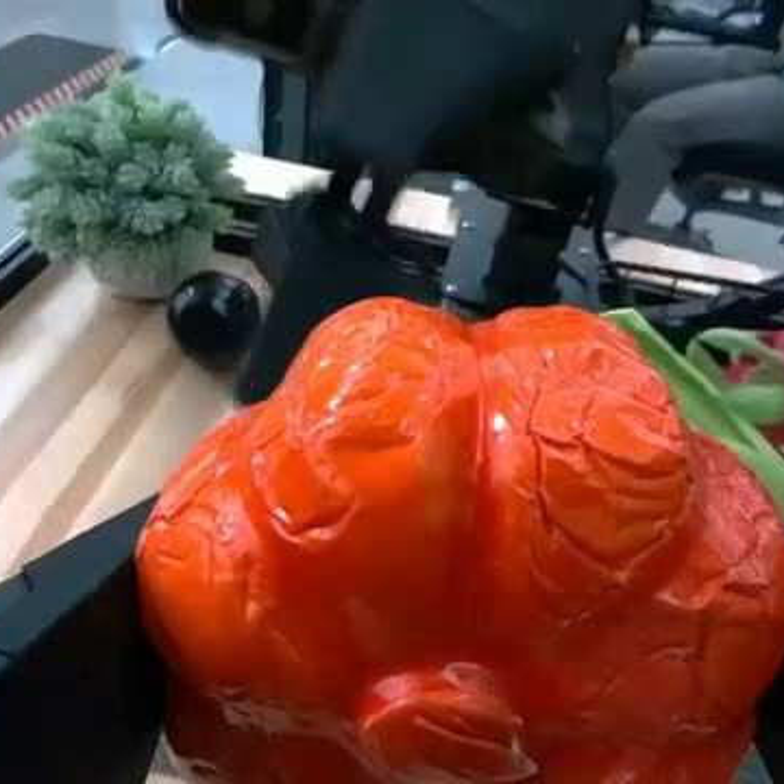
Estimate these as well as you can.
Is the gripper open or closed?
Open, around an object
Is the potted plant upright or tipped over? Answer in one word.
Upright
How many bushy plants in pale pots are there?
Just one
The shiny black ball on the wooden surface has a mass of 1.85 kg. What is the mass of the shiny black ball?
1.85 kg
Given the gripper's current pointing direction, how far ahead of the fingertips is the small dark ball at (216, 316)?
34.5 centimetres
